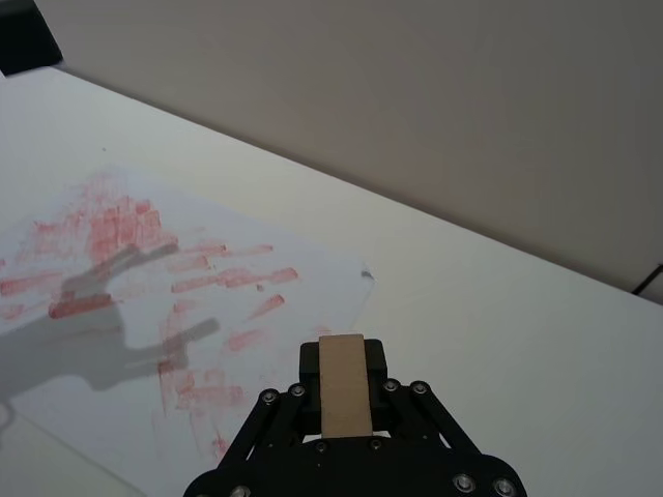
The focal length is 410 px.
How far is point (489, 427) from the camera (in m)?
0.257
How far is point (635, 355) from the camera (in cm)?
29.7
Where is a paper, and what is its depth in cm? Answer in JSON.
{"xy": [157, 305], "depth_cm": 30.0}
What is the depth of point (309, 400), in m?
0.143
